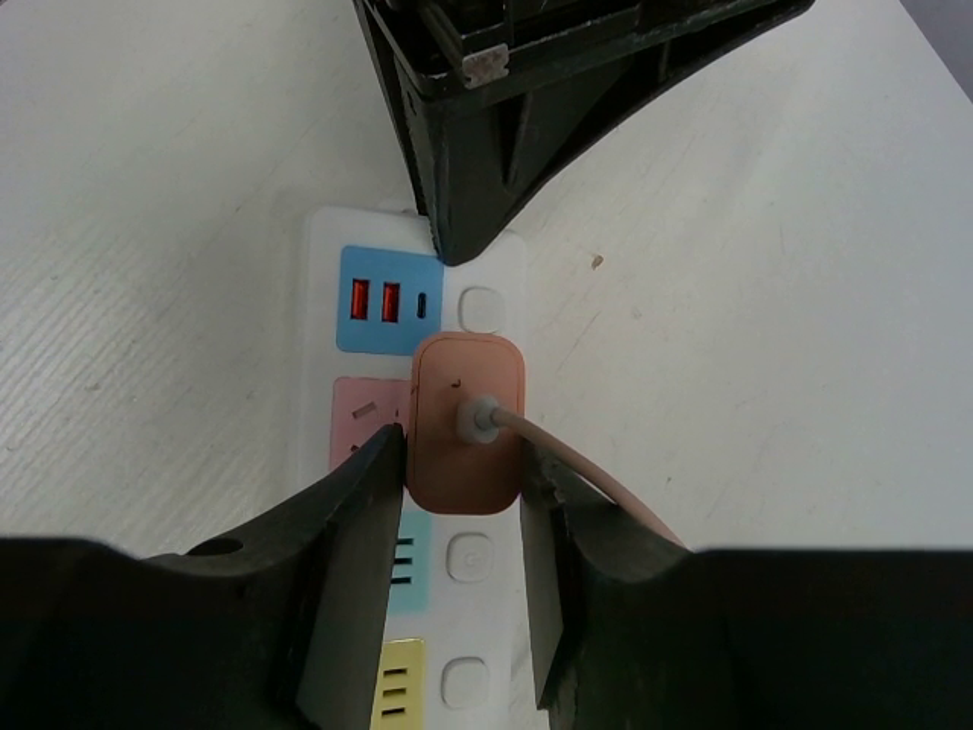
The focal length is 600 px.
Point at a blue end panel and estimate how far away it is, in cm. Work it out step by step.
Pixel: (414, 271)
Opposite edges: (386, 353), (393, 250)
Span in the image = √((393 − 386)² + (353 − 250)²) = 103 px
Real span ≈ 3.3 cm
Depth = focal length × real span / span in the image = 600 × 3.3 / 103 = 19.2 cm
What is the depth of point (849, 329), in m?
0.309
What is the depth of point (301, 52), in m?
0.213
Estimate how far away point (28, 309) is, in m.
0.182
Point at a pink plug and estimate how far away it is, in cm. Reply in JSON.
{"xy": [452, 379], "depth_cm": 13.8}
